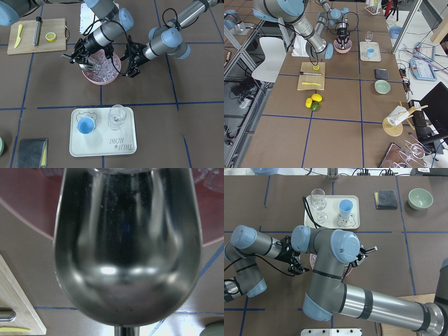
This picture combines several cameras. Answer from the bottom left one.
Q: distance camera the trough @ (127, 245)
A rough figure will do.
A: Around 12 centimeters.
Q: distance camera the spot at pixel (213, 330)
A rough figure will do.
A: Around 51 centimeters.
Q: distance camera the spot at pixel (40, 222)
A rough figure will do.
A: Around 13 centimeters.
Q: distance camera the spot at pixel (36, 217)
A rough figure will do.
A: Around 12 centimeters.
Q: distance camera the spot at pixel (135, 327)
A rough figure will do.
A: Around 12 centimeters.
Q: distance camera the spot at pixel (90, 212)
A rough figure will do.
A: Around 12 centimeters.
